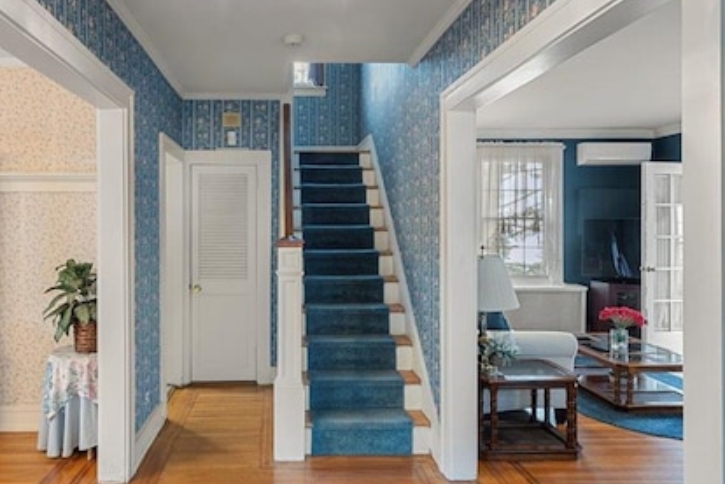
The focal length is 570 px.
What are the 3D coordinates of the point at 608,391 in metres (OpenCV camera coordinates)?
(1.90, 1.17, 4.84)

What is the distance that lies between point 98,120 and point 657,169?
6.25m

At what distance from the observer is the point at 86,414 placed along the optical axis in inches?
129

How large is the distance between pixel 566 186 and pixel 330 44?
4.61m

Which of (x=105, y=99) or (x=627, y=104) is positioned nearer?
(x=105, y=99)

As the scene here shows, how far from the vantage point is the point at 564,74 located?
464 centimetres

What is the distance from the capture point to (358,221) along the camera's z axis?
536 cm

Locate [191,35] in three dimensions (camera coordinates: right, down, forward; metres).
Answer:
(-1.02, -1.23, 3.27)

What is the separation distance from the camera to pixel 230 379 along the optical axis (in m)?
4.97

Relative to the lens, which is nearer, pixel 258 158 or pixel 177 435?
pixel 177 435

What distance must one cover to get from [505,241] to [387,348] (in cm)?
360

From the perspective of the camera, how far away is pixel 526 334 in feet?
13.9

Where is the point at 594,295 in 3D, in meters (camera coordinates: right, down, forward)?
(2.62, 0.60, 7.00)

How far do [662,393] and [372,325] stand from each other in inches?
93.3

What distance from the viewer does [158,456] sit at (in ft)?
11.2

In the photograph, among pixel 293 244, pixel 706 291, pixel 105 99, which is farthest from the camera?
pixel 293 244

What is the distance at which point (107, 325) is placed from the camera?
116 inches

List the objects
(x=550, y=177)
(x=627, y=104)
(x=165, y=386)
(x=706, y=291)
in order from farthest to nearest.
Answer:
(x=550, y=177) → (x=627, y=104) → (x=165, y=386) → (x=706, y=291)

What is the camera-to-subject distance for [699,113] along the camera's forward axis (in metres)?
1.37

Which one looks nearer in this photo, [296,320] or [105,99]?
[105,99]

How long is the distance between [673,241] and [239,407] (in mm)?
5362

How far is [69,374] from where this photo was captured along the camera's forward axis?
322cm

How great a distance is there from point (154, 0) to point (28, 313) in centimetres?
226
